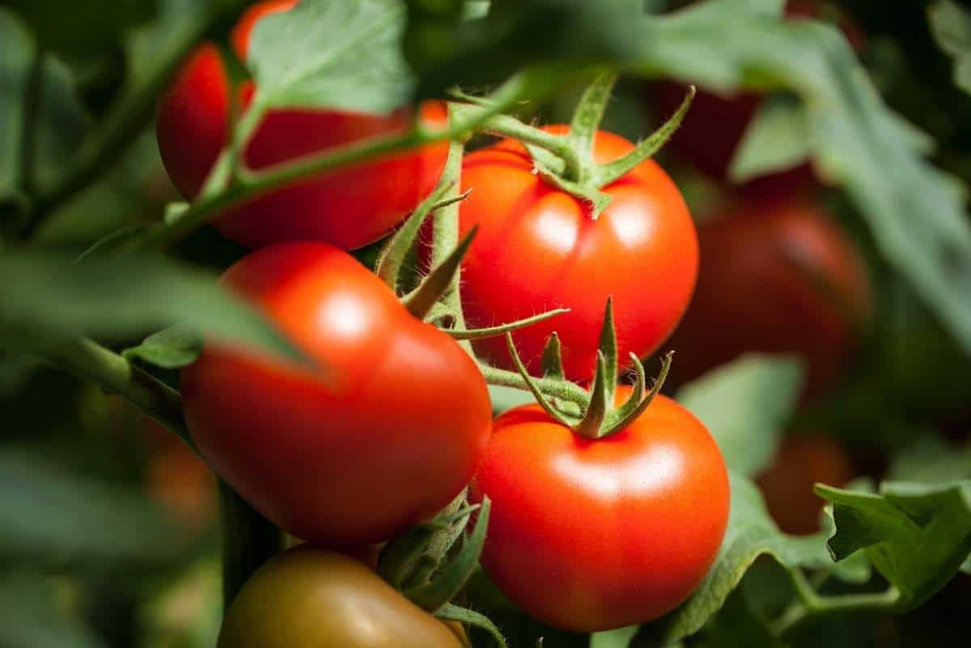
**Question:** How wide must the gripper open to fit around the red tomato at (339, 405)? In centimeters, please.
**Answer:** 7.0 centimeters.

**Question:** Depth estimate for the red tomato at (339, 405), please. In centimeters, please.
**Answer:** 37.9 centimeters.

